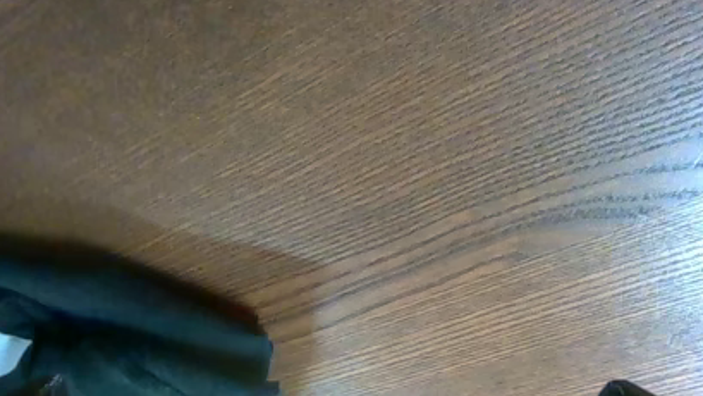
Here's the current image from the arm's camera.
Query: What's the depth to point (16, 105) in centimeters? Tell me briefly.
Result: It's 23.2 cm away.
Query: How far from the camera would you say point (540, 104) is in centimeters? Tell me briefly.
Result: It's roughly 19.3 cm from the lens.
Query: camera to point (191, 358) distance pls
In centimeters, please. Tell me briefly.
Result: 26.2 cm or so.
